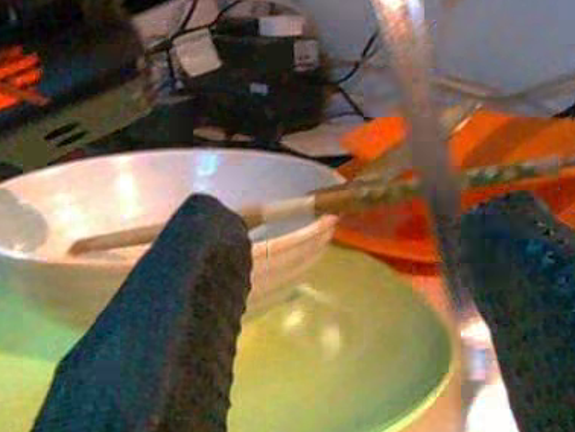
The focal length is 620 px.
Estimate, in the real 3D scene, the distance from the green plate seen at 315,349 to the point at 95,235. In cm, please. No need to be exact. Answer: Around 12cm
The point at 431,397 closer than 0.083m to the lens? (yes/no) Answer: No
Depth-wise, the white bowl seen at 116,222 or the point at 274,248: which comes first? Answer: The point at 274,248
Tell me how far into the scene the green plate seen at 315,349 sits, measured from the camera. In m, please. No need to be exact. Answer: Around 0.24m
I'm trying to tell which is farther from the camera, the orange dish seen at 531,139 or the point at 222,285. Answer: The orange dish seen at 531,139
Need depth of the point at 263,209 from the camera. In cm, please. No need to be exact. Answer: Around 24cm
